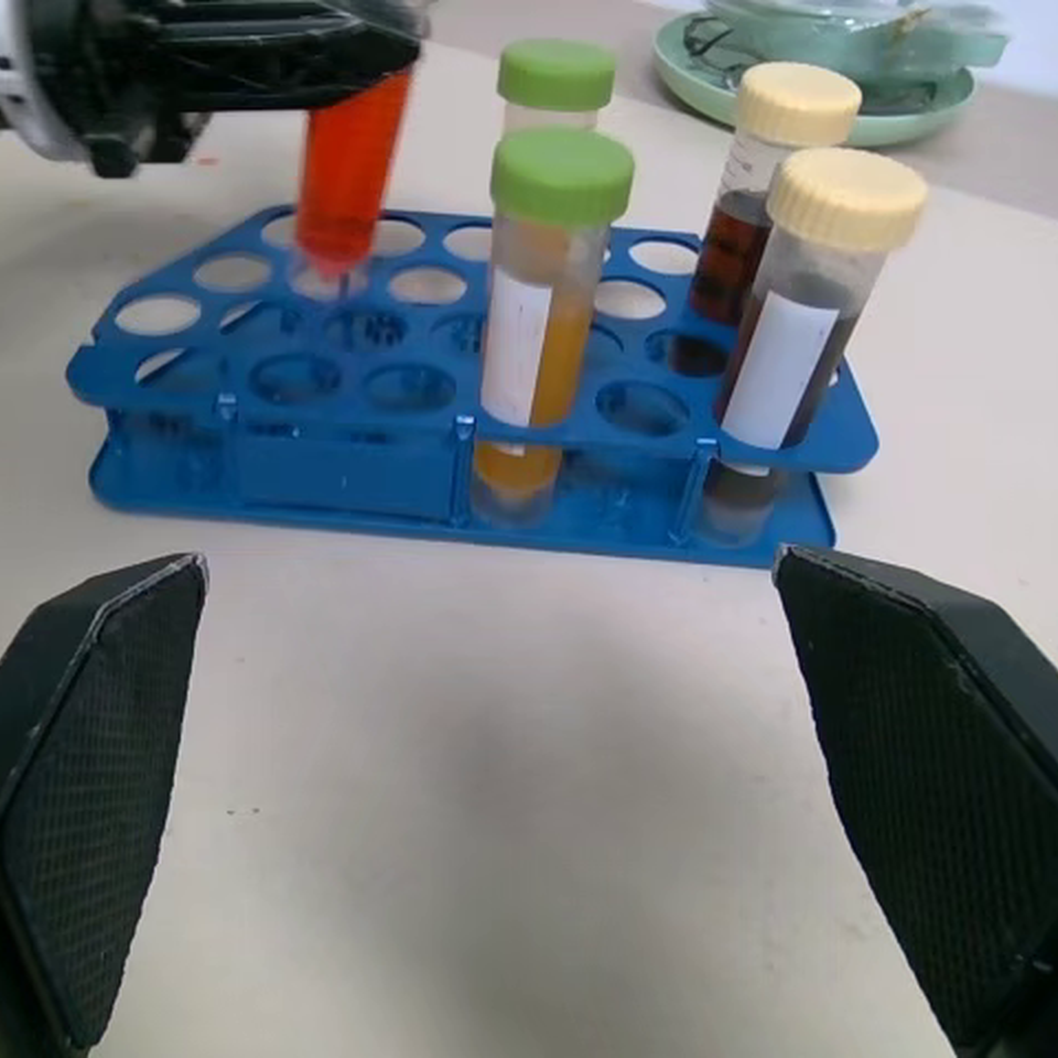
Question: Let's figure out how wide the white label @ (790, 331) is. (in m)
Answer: Looks like 0.017m.

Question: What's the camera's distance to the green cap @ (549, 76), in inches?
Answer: Maybe 9.6in.

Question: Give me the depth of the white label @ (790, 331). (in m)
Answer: About 0.218m from the camera.

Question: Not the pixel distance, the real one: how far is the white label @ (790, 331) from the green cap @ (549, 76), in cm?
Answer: Roughly 9.9cm.

